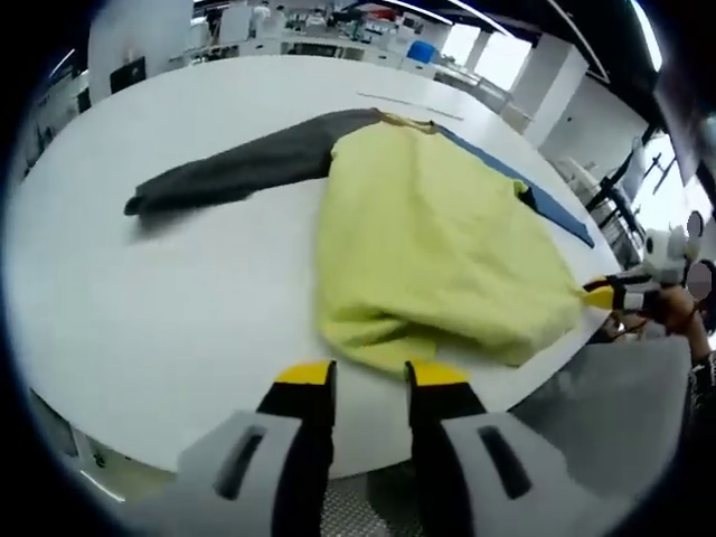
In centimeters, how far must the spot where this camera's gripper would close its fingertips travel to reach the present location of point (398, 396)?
4.1

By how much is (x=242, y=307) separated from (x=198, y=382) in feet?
0.195

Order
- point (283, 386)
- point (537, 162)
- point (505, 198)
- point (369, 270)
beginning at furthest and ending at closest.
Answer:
point (537, 162) > point (505, 198) > point (369, 270) > point (283, 386)

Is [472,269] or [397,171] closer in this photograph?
[472,269]

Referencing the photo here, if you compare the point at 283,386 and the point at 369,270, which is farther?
the point at 369,270

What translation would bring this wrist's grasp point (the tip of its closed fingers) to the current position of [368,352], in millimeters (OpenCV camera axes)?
(3, 6, 17)

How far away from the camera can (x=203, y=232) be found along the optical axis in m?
0.157

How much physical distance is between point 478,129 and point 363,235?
0.564m

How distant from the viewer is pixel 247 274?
0.493ft

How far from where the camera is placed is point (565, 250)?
0.300 m

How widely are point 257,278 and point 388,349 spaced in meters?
0.101

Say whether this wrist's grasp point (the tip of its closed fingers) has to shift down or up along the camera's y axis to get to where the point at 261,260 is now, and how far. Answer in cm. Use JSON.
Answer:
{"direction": "up", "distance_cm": 5.3}

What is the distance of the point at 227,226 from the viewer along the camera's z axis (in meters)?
0.166

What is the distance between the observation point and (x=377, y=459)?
106 mm

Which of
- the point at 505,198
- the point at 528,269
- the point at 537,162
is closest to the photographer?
the point at 528,269

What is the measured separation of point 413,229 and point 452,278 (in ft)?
0.184

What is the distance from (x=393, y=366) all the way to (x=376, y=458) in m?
0.063

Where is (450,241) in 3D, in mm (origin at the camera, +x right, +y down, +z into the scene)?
(79, -21, 216)

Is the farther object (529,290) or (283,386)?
(529,290)

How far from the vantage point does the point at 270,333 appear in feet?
0.438

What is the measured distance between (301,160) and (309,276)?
0.137 meters

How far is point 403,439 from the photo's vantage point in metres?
0.116

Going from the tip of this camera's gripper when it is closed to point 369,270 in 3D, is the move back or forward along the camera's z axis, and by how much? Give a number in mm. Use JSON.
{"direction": "forward", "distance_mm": 51}

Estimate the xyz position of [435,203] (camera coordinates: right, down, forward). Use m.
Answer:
(0.073, -0.065, 0.243)

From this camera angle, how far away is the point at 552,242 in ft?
0.955

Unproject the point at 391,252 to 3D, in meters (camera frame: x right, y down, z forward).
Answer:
(0.018, -0.009, 0.190)

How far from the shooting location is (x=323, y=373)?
9.8 centimetres
